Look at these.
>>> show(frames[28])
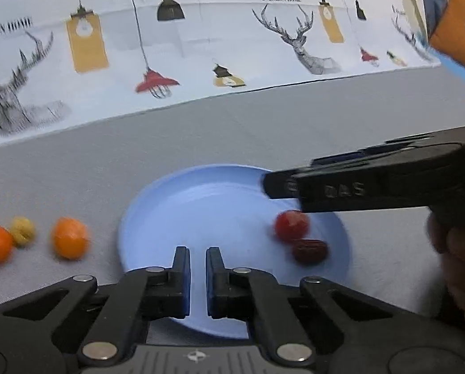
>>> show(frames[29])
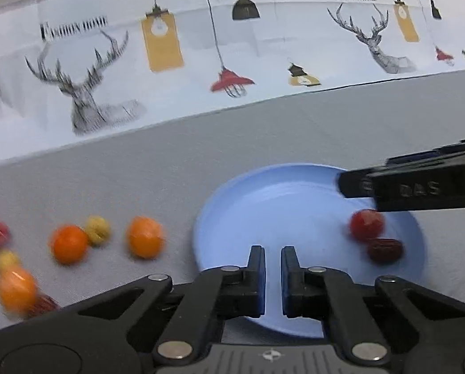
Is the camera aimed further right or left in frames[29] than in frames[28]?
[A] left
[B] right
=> A
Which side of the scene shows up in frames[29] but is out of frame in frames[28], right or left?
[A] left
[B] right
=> A
